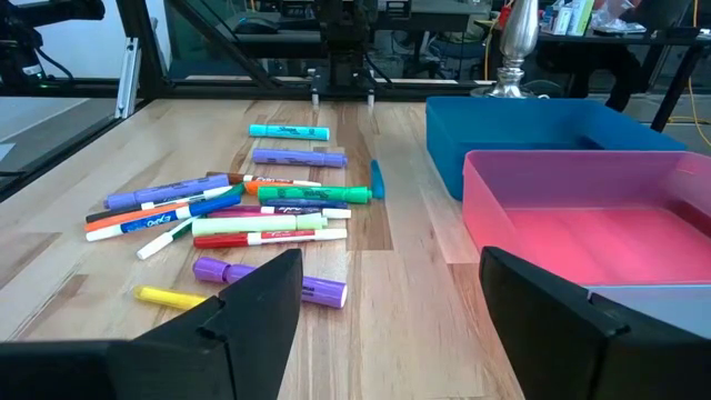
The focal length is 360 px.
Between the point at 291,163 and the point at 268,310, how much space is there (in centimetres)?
40.2

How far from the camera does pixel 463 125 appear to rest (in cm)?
53.2

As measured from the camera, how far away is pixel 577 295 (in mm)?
73

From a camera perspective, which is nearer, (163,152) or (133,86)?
(163,152)

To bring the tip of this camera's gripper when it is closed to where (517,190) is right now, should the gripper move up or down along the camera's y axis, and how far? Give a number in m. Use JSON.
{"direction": "up", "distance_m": 0.028}

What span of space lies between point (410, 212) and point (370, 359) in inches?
7.03

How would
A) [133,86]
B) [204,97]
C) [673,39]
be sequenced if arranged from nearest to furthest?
[133,86] < [204,97] < [673,39]

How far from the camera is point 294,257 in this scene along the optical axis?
98 millimetres

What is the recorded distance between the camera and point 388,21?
52.9 cm

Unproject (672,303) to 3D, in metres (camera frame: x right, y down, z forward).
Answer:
(0.183, 0.062, 0.211)

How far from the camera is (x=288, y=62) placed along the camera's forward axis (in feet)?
3.361

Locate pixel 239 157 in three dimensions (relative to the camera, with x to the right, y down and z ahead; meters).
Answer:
(-0.166, -0.057, 0.483)

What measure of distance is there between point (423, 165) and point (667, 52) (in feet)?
13.344

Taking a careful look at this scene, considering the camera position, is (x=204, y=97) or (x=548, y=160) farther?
(x=204, y=97)

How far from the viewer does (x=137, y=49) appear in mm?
631

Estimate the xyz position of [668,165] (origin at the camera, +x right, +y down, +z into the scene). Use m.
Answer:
(0.321, -0.036, 0.374)

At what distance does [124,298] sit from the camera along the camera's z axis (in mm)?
271

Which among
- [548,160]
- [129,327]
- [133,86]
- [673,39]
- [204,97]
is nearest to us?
[129,327]

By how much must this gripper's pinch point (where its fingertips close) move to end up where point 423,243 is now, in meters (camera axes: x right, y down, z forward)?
(0.047, 0.023, 0.229)

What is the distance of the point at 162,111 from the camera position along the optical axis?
2.065 feet

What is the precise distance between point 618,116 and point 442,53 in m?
3.229

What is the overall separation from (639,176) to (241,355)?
44.8 cm

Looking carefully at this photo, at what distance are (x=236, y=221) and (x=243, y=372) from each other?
0.283 m

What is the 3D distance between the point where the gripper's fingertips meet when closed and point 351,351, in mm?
155

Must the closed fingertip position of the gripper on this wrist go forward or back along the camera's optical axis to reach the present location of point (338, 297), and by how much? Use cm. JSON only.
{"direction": "forward", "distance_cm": 15.3}

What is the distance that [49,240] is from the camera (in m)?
0.324

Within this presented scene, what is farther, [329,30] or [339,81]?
[339,81]
